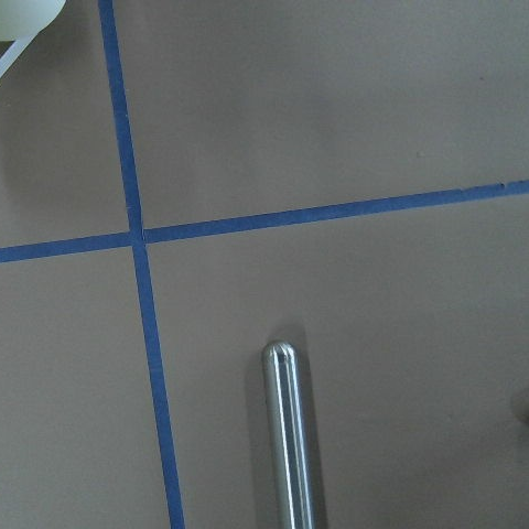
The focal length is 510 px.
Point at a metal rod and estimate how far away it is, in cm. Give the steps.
Position in the image: (282, 390)
Opposite edges: (271, 437), (305, 434)
Apparent size = sqrt((305 - 271)^2 + (437 - 434)^2) = 34 px
Real size ≈ 2.4 cm
Depth = focal length * real size / apparent size = 510 * 2.4 / 34 = 36.0 cm
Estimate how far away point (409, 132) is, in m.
0.363
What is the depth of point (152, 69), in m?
0.350
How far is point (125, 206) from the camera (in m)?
0.351
